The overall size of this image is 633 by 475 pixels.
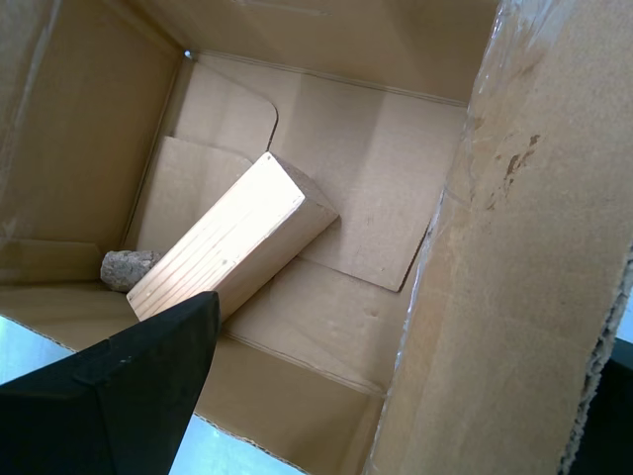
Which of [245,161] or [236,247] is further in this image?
[245,161]

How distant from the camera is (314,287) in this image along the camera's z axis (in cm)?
25.6

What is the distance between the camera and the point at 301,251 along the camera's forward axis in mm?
258

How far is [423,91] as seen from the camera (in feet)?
0.791

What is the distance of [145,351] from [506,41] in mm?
150

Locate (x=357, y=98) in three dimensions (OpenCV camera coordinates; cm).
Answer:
(2.3, -9.5, 25.6)

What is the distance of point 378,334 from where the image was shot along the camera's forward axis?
24.3 centimetres

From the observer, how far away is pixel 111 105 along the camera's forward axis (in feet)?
0.830

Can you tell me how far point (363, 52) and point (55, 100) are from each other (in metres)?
0.180

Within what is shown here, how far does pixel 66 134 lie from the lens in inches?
9.11

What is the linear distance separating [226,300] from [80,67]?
0.539 feet

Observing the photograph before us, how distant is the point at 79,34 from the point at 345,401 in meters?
0.264

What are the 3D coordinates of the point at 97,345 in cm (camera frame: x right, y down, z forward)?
(-4.2, 2.0, 7.2)

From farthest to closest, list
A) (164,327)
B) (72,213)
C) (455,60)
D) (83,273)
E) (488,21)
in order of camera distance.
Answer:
(83,273)
(72,213)
(455,60)
(488,21)
(164,327)

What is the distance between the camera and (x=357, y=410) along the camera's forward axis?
21.3 centimetres

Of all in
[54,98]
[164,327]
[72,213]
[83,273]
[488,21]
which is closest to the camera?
[164,327]

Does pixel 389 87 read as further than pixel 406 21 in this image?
Yes

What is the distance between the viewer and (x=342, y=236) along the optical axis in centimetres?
25.1

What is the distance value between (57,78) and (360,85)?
18.2cm

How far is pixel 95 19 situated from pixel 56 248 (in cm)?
14.4

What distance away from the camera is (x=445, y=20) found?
0.168 m

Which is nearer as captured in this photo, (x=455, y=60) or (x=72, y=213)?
(x=455, y=60)

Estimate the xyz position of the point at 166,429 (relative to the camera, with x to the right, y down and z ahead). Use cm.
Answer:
(-3.2, 3.9, 7.8)
